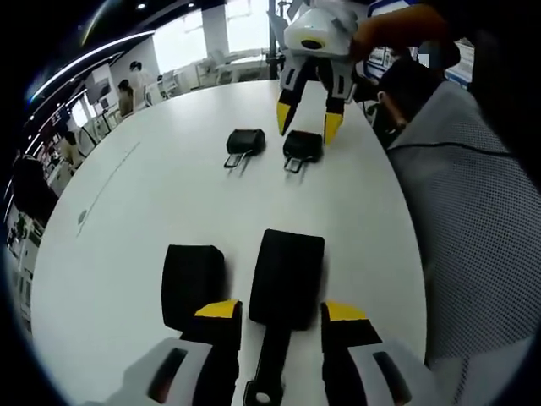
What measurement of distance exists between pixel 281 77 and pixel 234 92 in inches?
15.01

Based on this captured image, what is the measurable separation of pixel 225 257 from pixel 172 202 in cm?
11.6

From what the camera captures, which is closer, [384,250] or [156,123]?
[384,250]

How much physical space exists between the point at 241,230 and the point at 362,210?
141 mm

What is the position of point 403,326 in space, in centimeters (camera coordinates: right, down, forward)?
(12.3, 10.8, 12.0)

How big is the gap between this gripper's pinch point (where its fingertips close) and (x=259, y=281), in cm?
2.4

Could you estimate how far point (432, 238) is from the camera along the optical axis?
0.159m

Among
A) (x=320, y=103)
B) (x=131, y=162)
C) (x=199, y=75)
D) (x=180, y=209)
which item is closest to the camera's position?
(x=180, y=209)

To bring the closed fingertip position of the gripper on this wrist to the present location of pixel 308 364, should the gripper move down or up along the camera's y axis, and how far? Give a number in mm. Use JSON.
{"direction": "down", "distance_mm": 66}

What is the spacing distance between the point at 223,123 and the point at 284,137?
0.150 metres

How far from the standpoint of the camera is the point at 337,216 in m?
0.192

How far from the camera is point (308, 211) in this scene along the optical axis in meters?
0.198

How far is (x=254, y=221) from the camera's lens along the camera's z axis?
193 mm

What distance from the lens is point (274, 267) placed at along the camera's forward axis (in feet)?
0.436

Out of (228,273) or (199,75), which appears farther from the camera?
(199,75)

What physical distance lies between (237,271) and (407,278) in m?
0.177

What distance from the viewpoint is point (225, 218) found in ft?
0.643

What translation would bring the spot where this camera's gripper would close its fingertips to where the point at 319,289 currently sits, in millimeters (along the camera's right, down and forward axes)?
(34, 8, 34)

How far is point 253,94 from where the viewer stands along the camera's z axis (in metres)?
0.448

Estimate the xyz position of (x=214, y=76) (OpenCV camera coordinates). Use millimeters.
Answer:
(-1229, -2683, 2518)

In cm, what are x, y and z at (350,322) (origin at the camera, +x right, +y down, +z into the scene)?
(3.7, 5.5, 7.6)

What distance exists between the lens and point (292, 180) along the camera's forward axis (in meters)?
0.225

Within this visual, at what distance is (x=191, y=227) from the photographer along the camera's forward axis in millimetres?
191

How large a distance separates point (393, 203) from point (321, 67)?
0.220 metres

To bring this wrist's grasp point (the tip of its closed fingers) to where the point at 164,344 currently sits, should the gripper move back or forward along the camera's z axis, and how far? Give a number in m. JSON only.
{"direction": "back", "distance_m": 0.066}

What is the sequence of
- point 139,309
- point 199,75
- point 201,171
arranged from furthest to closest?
point 199,75 > point 201,171 > point 139,309

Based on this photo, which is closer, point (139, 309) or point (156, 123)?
point (139, 309)
